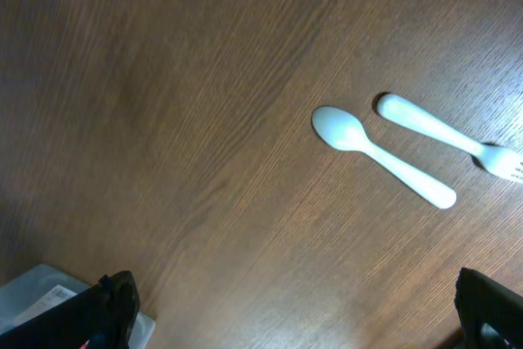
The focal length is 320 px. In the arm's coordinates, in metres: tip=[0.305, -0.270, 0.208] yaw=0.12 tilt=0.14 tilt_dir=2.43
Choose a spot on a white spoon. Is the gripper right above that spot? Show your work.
White spoon: pixel (340, 130)
Going straight down, the gripper lands at: (311, 137)
Error right in the image: about 0.025 m
Error up in the image: about 0.010 m
Image right, in the arm's axes = (cos(yaw), sin(yaw)) = (cos(0.12), sin(0.12)) = (0.993, 0.120)
Image up, in the arm's axes = (-sin(yaw), cos(yaw)) = (-0.120, 0.993)
Move = error right * image right + error up * image up = 0.025 * (0.993, 0.120) + 0.010 * (-0.120, 0.993) = (0.024, 0.013) m
Target = tip + move = (0.305, -0.270) + (0.024, 0.013) = (0.329, -0.257) m
Distance to move = sqrt(0.024^2 + 0.013^2) = 0.027 m
Lined up (within 0.02 m)? 0.027 >= 0.02, so no
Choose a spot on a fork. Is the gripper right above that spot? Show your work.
Fork: pixel (503, 163)
Going straight down, the gripper lands at: (311, 137)
Error right in the image: about 0.171 m
Error up in the image: about -0.017 m
Image right, in the arm's axes = (cos(yaw), sin(yaw)) = (cos(0.12), sin(0.12)) = (0.993, 0.120)
Image up, in the arm's axes = (-sin(yaw), cos(yaw)) = (-0.120, 0.993)
Move = error right * image right + error up * image up = 0.171 * (0.993, 0.120) + (-0.017) * (-0.120, 0.993) = (0.172, 0.004) m
Target = tip + move = (0.305, -0.270) + (0.172, 0.004) = (0.477, -0.266) m
Distance to move = sqrt(0.172^2 + 0.004^2) = 0.172 m
Lined up (within 0.02 m)? 0.172 >= 0.02, so no
